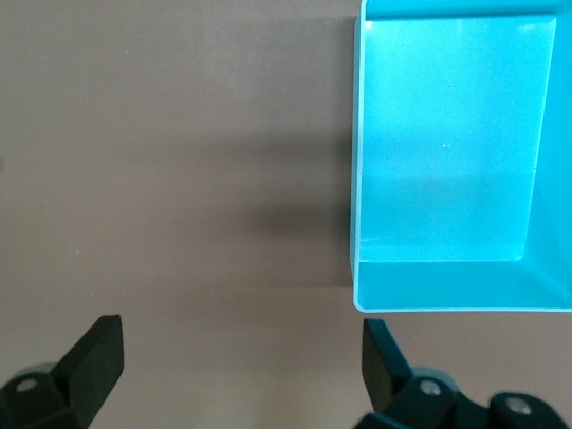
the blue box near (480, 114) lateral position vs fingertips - Right: 25.7cm
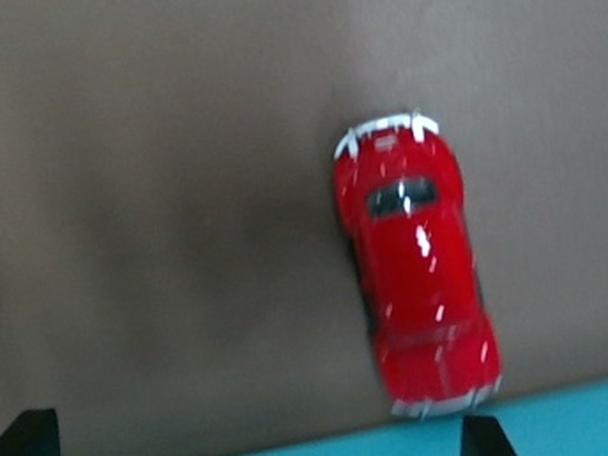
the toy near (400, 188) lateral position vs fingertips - Right: 4.2cm
